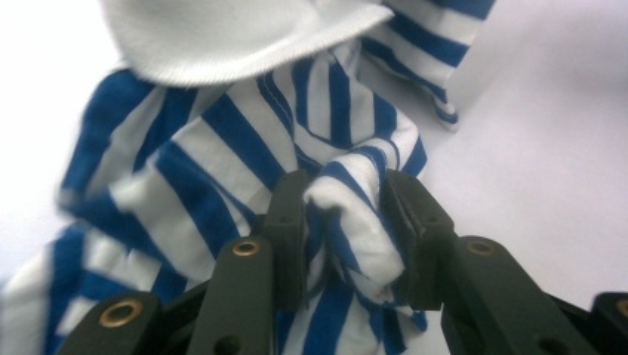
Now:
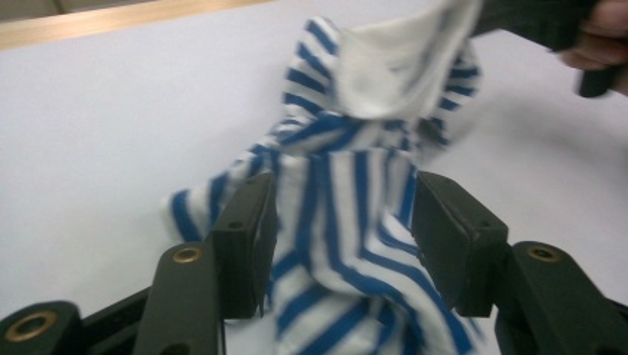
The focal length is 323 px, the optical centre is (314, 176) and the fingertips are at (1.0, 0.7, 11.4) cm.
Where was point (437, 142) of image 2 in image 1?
[439, 119]
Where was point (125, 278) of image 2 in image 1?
out of view
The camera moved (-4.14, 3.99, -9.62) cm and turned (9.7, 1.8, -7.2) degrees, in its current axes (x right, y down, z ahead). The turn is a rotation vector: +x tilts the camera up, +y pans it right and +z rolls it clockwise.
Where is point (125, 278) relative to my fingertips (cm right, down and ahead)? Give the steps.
Same point in image 1: out of view, so can't triangulate
Depth by eye ~ 16.3 cm
Right of the camera ~ -9.7 cm
Down from the camera ~ 5.2 cm
From the fingertips = (right, down, depth) - fingertips = (-9.7, 5.2, 16.3) - (1.0, 0.7, 11.4) = (-10.7, 4.5, 4.9) cm
Would closing now pinch that exact spot? no
